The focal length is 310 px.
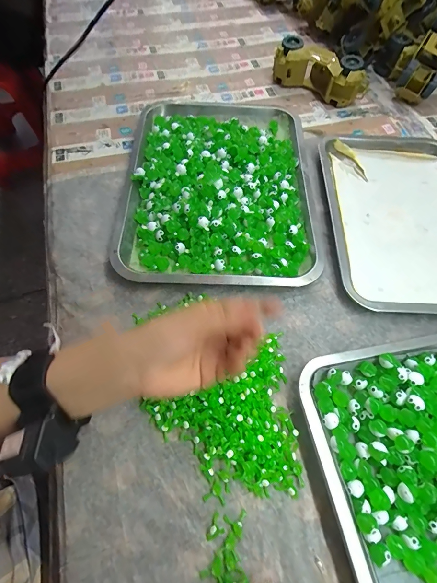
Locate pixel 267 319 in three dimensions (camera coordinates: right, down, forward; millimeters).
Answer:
(58, 33, 368)

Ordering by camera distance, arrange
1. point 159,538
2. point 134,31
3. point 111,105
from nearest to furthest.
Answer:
point 159,538, point 111,105, point 134,31

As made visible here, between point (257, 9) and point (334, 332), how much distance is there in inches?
32.36

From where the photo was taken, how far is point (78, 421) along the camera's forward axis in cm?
26.7

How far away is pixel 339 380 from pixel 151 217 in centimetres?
29.9

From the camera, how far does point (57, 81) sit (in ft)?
1.91

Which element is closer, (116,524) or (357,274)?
(116,524)

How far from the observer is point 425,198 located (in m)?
0.46

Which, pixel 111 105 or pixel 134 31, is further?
pixel 134 31

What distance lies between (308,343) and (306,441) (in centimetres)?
10.2

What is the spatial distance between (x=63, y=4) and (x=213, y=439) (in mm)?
1088

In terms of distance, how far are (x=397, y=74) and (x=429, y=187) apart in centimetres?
26.9

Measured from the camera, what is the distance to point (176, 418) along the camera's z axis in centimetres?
30.4

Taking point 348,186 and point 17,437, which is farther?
point 348,186

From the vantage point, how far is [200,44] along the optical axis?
0.66 metres

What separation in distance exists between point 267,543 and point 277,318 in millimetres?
213

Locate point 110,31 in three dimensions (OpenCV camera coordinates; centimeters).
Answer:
(-24.9, -59.8, 71.7)

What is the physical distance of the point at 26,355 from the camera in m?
0.27

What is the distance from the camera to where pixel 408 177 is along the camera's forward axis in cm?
48.0

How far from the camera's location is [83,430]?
11.93 inches

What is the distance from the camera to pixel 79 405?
0.26m

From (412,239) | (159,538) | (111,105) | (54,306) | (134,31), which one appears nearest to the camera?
(159,538)

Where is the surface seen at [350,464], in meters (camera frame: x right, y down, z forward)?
(0.122, 0.159, 0.286)
